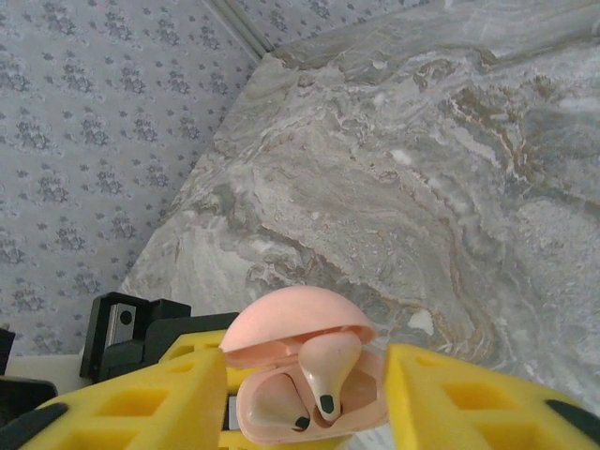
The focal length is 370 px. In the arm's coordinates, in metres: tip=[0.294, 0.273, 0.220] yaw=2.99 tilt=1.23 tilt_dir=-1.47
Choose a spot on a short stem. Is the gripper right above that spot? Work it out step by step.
Short stem: pixel (328, 369)
Where the gripper would land: (305, 364)
Gap right in the picture ≈ 0.004 m
Gap up in the picture ≈ -0.001 m
Picture right, in the arm's axes = (cos(yaw), sin(yaw)) = (cos(2.99), sin(2.99)) = (-0.989, 0.151)
Picture up, in the arm's axes = (-sin(yaw), cos(yaw)) = (-0.151, -0.989)
Move = gap right · picture right + gap up · picture up = 0.004 · (-0.989, 0.151) + (-0.001) · (-0.151, -0.989) = (-0.004, 0.002) m
Target = tip + move = (0.294, 0.273) + (-0.004, 0.002) = (0.290, 0.275) m
Distance to move = √((-0.004)² + 0.002²) = 0.004 m
Lined up (within 0.02 m)? 0.004 < 0.02, so yes
